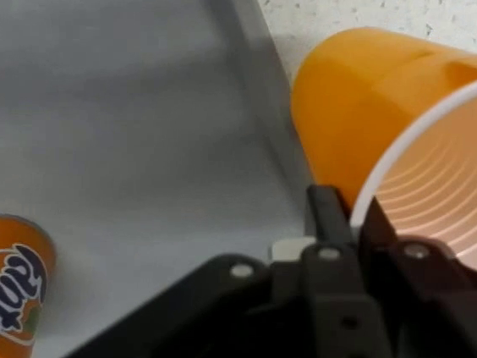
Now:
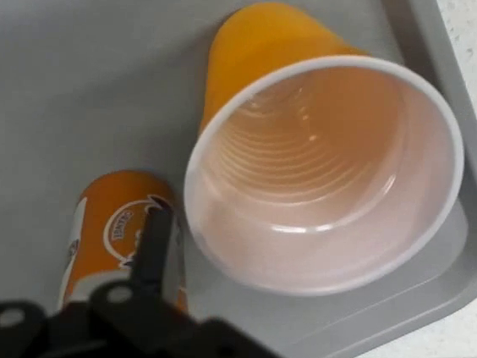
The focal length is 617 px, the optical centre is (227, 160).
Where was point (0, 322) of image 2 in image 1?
on the gripper
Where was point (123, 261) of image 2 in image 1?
out of view
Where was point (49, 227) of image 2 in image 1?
out of view
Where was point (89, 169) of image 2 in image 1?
out of view
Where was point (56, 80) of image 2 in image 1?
out of view
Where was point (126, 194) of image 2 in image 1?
out of view
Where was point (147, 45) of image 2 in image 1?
[23, 104]
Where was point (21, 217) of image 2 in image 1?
out of view
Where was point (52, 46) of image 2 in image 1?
out of view
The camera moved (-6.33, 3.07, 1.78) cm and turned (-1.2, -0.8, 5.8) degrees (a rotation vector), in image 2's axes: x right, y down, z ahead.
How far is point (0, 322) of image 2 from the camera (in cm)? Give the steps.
Match in image 1: it moves with the camera, so can't triangulate
Depth ~ 10.5 cm
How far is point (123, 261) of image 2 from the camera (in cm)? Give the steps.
Match in image 1: out of view, so can't triangulate
Depth ~ 25.9 cm
